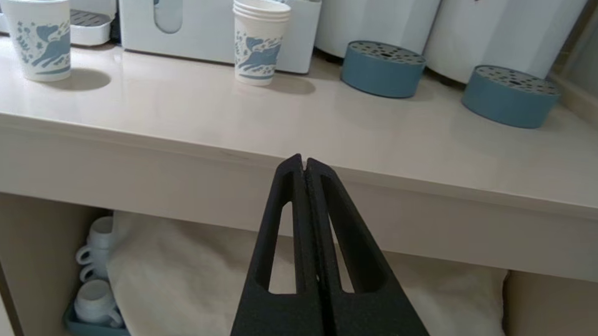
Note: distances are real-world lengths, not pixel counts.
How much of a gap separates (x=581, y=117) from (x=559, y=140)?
0.477 ft

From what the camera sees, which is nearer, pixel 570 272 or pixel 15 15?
pixel 15 15

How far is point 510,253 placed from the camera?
46.9 centimetres

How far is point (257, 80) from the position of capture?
55.2cm

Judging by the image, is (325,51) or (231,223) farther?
(325,51)

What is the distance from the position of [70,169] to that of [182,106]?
0.137m

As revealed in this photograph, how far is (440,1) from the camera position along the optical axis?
686 mm

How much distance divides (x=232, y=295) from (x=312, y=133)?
35.1 cm

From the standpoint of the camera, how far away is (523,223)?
0.442 metres

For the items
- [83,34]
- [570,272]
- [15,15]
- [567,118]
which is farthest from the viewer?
[567,118]

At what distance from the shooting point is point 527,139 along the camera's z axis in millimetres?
557

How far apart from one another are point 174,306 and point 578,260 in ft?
1.869

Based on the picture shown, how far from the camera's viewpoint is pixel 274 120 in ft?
1.540

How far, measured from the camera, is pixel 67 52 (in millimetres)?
459

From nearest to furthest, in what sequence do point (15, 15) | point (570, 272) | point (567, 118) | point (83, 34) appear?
point (15, 15), point (570, 272), point (83, 34), point (567, 118)

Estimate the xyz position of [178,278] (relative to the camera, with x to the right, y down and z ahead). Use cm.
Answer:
(-20.3, 18.6, 66.6)

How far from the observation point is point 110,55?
1.830 feet

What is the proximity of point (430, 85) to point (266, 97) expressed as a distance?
1.012ft

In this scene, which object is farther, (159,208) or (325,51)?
(325,51)

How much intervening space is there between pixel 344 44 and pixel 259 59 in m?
0.205

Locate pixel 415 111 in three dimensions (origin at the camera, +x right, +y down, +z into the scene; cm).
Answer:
(15.9, -7.8, 57.9)

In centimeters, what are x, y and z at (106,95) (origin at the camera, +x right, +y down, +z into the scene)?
(-21.6, -8.1, 44.6)

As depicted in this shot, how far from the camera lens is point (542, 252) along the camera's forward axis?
0.466m
